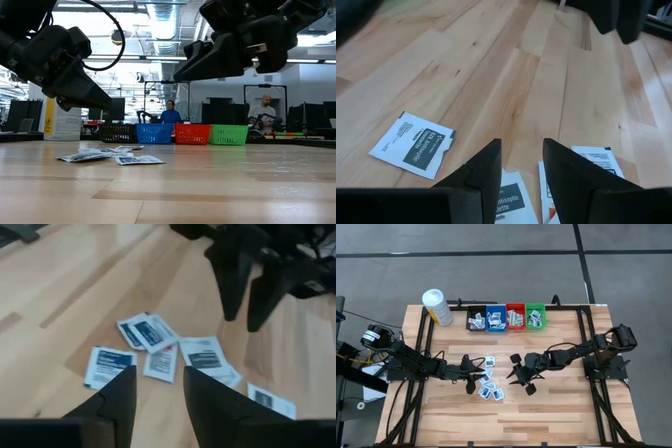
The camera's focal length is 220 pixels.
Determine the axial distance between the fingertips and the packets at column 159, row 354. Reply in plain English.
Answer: Approximately 132 mm.
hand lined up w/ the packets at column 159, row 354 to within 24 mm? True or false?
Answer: False.
